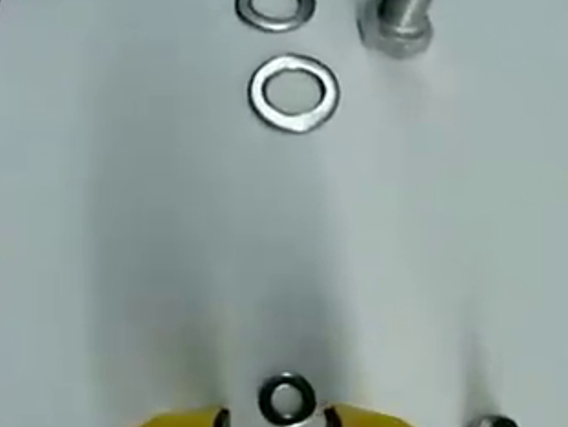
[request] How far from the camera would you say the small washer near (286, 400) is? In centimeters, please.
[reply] 12.3 cm
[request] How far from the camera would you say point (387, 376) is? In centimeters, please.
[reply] 12.6 cm
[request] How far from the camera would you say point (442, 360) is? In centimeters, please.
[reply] 12.8 cm
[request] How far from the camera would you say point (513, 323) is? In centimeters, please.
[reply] 13.2 cm
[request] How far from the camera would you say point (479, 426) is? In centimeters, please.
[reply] 11.9 cm
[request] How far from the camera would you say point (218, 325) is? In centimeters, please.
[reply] 12.9 cm
